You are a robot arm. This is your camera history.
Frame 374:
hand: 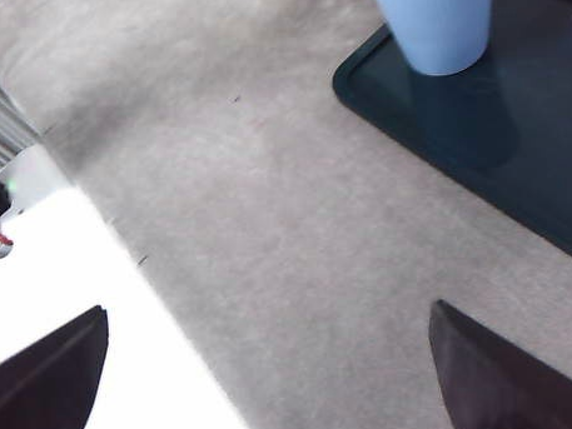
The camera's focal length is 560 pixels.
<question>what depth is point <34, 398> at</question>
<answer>3.6 inches</answer>
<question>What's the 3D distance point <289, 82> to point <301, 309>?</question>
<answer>7.7 inches</answer>
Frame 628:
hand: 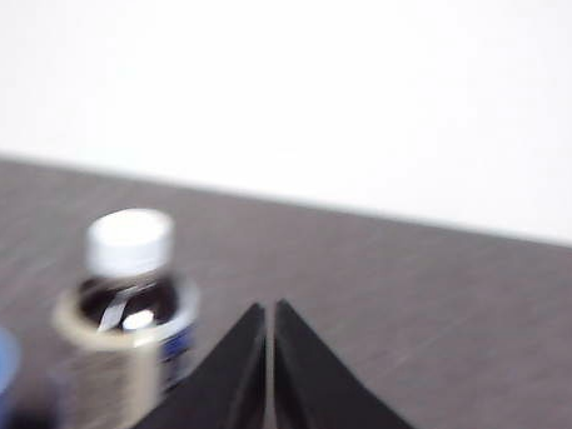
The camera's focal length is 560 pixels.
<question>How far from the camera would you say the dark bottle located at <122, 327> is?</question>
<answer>9.3 inches</answer>
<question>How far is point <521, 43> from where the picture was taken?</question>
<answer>25.6 inches</answer>
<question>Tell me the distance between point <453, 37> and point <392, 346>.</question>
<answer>14.3 inches</answer>
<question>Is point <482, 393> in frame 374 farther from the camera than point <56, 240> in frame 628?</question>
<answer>No</answer>
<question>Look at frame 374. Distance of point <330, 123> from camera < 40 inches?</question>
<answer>Yes</answer>
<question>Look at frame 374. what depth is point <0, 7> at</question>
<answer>29.3 inches</answer>
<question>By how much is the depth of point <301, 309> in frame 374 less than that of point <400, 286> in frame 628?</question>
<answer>10.2 inches</answer>
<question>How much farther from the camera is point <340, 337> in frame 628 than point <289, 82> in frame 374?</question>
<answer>2.8 inches</answer>
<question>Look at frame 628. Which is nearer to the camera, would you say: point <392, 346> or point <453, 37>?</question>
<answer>Point <392, 346></answer>
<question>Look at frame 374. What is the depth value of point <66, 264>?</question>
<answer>17.7 inches</answer>
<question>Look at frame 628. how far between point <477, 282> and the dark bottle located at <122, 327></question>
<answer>19.4 inches</answer>
